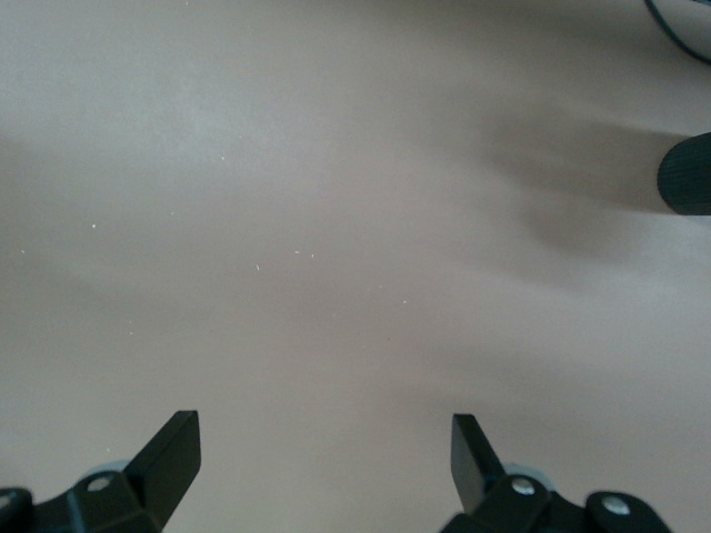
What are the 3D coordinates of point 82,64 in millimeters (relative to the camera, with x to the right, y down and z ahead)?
(-342, -252, 528)

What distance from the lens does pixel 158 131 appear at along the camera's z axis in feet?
1.755

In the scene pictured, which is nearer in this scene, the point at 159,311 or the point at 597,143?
the point at 597,143

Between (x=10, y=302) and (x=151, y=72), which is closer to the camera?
(x=151, y=72)

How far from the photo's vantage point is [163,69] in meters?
0.526

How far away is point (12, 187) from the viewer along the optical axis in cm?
54.8

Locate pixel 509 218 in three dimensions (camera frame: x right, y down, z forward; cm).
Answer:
(18.9, -6.3, 53.6)

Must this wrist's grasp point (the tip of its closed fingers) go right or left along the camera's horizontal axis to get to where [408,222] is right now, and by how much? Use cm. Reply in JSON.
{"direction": "right", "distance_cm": 7.3}

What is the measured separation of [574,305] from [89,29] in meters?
0.697

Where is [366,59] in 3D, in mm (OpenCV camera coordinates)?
(9, -253, 518)

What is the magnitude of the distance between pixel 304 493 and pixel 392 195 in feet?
1.379

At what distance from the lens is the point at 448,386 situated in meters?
0.564

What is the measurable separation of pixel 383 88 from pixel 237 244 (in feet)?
0.875

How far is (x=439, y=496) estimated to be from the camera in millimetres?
583

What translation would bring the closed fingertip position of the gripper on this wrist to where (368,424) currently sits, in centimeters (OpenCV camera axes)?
(2.4, 15.0, 41.0)

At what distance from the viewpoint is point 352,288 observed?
55.2cm

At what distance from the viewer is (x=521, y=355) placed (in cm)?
55.7

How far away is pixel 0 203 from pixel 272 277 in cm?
36.6

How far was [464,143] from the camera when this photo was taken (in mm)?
527

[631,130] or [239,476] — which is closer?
[631,130]

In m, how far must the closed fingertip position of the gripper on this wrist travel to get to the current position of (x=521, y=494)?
0.080

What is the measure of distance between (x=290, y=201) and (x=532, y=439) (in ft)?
1.464

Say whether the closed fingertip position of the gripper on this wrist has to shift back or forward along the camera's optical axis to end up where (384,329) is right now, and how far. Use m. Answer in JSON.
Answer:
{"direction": "forward", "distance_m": 0.394}

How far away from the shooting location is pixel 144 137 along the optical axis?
536mm

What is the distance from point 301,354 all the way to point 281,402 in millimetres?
72
